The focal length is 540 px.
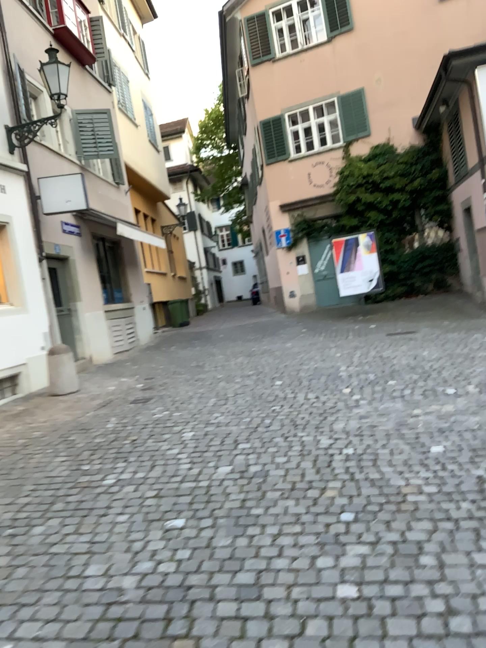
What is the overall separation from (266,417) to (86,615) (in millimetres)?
2711

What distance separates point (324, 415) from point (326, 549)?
86.8 inches

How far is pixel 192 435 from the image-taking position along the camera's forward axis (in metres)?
4.51

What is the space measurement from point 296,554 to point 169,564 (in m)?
0.60

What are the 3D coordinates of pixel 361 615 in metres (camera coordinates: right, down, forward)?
(0.46, 1.14, 2.06)

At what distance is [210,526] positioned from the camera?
2.89 m

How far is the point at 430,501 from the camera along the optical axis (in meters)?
2.93

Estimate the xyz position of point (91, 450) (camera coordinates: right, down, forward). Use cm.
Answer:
(-122, 108, 437)

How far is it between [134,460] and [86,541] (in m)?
1.19

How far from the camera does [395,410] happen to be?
4695mm

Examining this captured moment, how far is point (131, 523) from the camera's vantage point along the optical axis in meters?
3.02

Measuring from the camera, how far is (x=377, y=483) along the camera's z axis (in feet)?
10.6

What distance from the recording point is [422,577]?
2.25 metres

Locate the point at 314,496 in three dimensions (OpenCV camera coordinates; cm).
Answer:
(42, 104, 313)

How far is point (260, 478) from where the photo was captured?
3.47 meters

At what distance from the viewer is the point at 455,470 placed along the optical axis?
3307 mm
